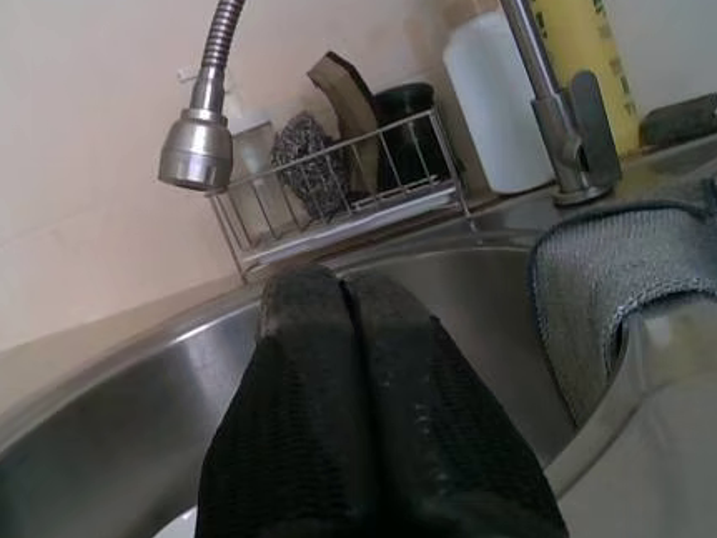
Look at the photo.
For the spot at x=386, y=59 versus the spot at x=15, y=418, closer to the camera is the spot at x=15, y=418.
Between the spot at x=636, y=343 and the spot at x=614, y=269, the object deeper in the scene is the spot at x=614, y=269.
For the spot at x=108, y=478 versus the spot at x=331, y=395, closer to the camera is the spot at x=331, y=395.
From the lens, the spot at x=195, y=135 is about 342 millimeters away.
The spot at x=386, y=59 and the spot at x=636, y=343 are 369 millimeters apart.
